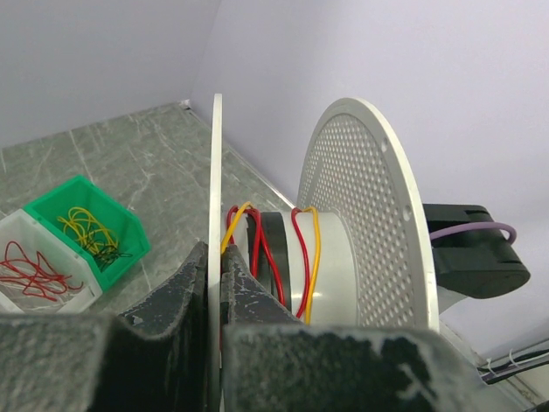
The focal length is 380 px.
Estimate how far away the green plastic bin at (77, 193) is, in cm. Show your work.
Real span ~ 18.5 cm
Opposite edges: (56, 188), (131, 266)
Apparent span = sqrt((131 - 56)**2 + (266 - 188)**2) = 108 px
Depth = focal length * real span / apparent span = 380 * 18.5 / 108 = 65.1 cm
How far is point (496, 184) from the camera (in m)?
0.69
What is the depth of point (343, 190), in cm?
18.0
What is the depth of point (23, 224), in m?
0.59
